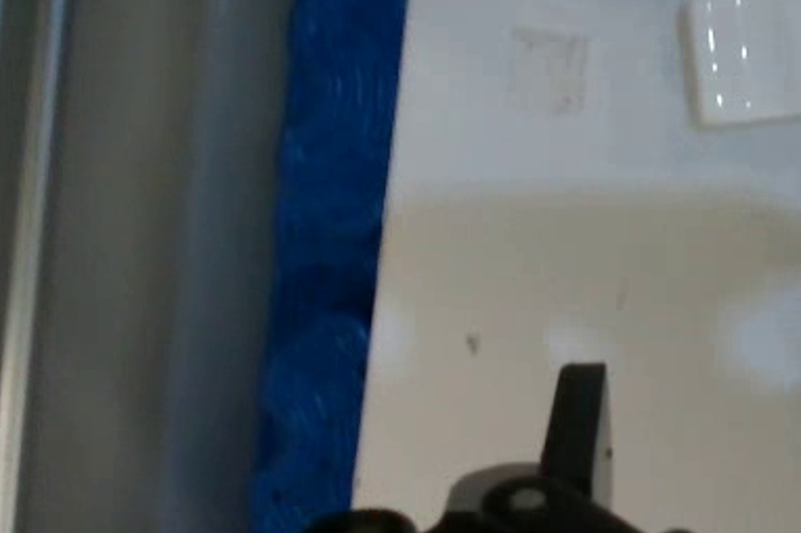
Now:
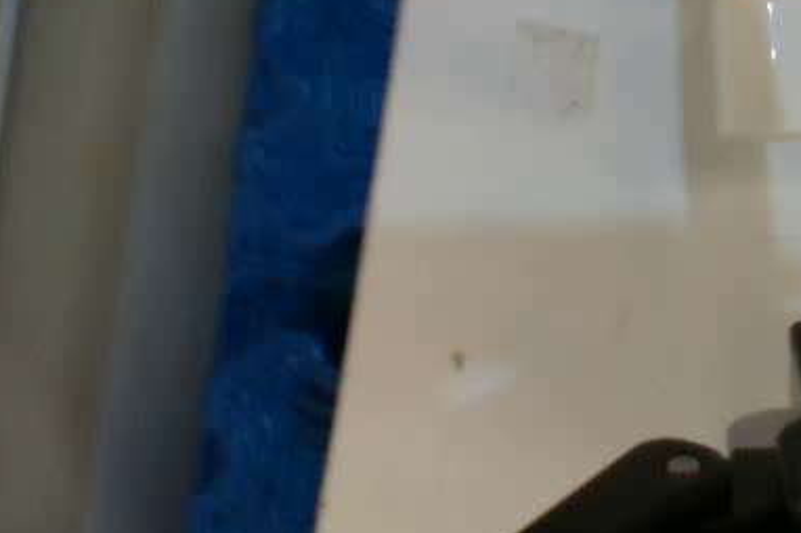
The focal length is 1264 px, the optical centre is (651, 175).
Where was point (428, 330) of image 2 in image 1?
[446, 314]
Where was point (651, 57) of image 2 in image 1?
[636, 54]
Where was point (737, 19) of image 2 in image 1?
[712, 16]
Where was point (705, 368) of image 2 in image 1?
[700, 339]
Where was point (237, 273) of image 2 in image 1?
[286, 265]
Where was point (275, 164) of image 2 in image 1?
[315, 161]
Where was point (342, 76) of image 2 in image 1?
[373, 74]
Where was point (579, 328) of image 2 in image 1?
[583, 307]
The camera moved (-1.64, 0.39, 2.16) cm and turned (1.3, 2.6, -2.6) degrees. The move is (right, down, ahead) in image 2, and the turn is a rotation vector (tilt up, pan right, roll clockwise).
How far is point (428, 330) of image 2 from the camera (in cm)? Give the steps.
In image 1: (446, 314)
Lens distortion: small
Corrected for the turn = (446, 314) rotated by (-1.3, -2.6, 2.6) degrees = (379, 334)
Parallax in x = 379 − 428 = -49 px
Pixels from centre = 379 − 651 = -272 px
Depth = (focal length × move right − pixels from centre × move ahead) ÷ parallax = (1264 × (-1.64) − (-272) × 2.16) ÷ (-49) = (-2072.96 − (-587.52)) ÷ (-49) = -1485.44 ÷ (-49) = 30.3 cm
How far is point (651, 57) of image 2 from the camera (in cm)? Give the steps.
In image 1: (636, 54)
Lens distortion: small
Corrected for the turn = (636, 54) rotated by (-1.3, -2.6, 2.6) degrees = (584, 81)
Parallax in x = 584 − 651 = -67 px
Pixels from centre = 584 − 651 = -67 px
Depth = (focal length × move right − pixels from centre × move ahead) ÷ parallax = (1264 × (-1.64) − (-67) × 2.16) ÷ (-67) = (-2072.96 − (-144.72)) ÷ (-67) = -1928.24 ÷ (-67) = 28.8 cm
